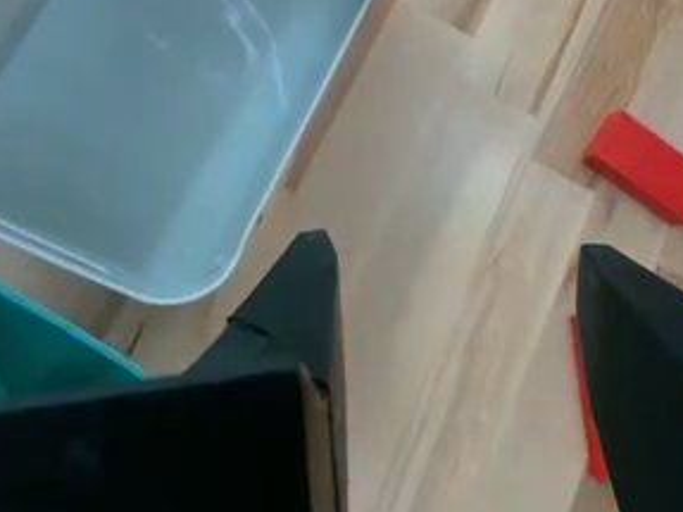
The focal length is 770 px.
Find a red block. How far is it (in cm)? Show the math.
Pixel: (629, 153)
Edge pixels: (631, 193), (667, 142)
Apparent size = √((667 - 631)² + (193 - 142)²) = 62 px
Physical size ≈ 3.2 cm
Depth = focal length × physical size / apparent size = 770 × 3.2 / 62 = 39.7 cm
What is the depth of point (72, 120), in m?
0.334
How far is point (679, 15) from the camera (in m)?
0.427
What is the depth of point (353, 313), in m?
0.349
